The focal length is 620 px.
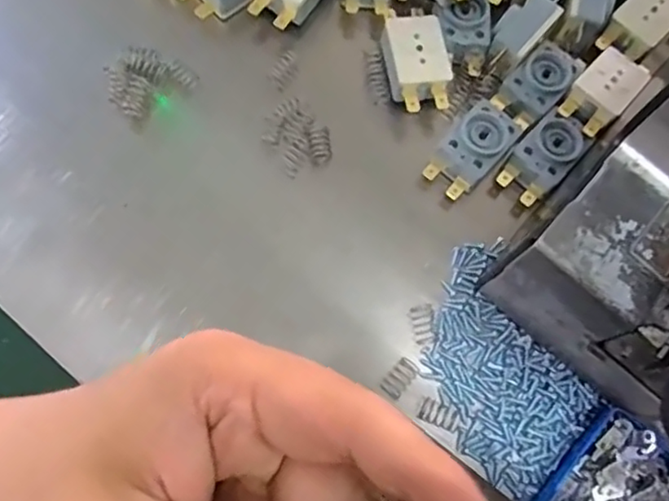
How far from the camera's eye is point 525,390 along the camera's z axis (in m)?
0.272

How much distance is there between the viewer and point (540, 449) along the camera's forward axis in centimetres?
26.6

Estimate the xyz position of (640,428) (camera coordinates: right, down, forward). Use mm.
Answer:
(131, 76, 262)

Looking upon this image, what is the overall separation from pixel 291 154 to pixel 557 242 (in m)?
0.136

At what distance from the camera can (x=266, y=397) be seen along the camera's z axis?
0.145 metres

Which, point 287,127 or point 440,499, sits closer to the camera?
point 440,499

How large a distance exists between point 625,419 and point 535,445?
0.133ft

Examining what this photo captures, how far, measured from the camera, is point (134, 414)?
0.147 meters

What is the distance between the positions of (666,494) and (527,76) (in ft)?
0.654

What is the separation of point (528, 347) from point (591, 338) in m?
0.047

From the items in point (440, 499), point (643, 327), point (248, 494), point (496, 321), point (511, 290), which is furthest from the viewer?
point (496, 321)

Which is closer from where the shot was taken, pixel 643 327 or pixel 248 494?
pixel 248 494

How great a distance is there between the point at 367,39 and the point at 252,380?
250mm

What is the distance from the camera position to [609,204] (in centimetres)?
21.9

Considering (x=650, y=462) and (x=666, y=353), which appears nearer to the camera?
(x=666, y=353)

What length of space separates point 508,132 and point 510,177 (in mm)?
21

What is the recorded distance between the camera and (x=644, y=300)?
209mm

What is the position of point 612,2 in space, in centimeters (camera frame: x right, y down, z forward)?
(14.1, -12.6, 31.4)

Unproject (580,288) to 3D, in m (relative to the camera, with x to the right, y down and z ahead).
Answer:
(0.086, 0.013, 0.215)

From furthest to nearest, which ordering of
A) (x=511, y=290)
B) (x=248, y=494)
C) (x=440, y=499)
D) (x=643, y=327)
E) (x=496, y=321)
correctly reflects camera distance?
(x=496, y=321) → (x=511, y=290) → (x=643, y=327) → (x=248, y=494) → (x=440, y=499)

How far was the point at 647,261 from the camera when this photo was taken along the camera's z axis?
213 mm

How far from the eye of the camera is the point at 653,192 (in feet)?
0.725

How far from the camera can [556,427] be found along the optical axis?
26.8 cm
